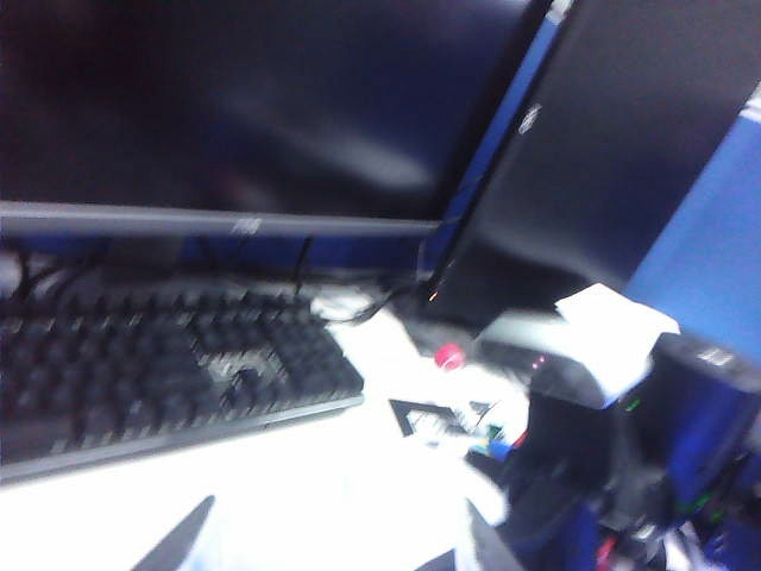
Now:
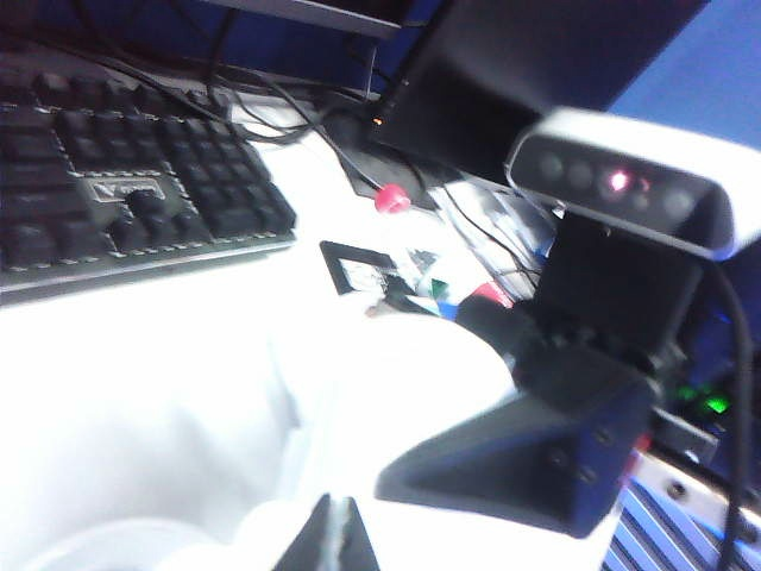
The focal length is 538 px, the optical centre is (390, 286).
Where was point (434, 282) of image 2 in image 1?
[488, 427]
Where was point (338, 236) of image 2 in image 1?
[404, 392]
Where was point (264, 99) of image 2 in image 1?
[339, 291]
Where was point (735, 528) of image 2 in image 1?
moved
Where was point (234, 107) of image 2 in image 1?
[315, 302]
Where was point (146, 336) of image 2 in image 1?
[248, 480]
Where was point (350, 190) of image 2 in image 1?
[414, 353]
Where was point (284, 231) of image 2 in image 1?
[354, 392]
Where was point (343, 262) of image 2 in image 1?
[408, 413]
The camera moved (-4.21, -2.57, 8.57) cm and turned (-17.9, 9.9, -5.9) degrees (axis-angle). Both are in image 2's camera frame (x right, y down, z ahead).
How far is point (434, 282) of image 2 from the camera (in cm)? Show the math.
In image 1: (488, 427)
Lens distortion: small
Corrected for the turn = (488, 427) rotated by (17.9, -9.9, 5.9) degrees = (386, 259)
Disparity in x = 386 − 434 = -48 px
Pixels from centre = 386 − 390 = -4 px
Depth = (focal length × move right − pixels from centre × move ahead) ÷ disparity = (538 × (-4.21) − (-4) × 8.57) ÷ (-48) = (-2264.98 − (-34.28)) ÷ (-48) = -2230.7 ÷ (-48) = 46.5 cm
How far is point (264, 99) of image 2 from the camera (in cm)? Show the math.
In image 1: (339, 291)
Lens distortion: small
Corrected for the turn = (339, 291) rotated by (17.9, -9.9, 5.9) degrees = (246, 104)
Disparity in x = 246 − 264 = -18 px
Pixels from centre = 246 − 390 = -144 px
Depth = (focal length × move right − pixels from centre × move ahead) ÷ disparity = (538 × (-4.21) − (-144) × 8.57) ÷ (-18) = (-2264.98 − (-1234.08)) ÷ (-18) = -1030.9 ÷ (-18) = 57.3 cm
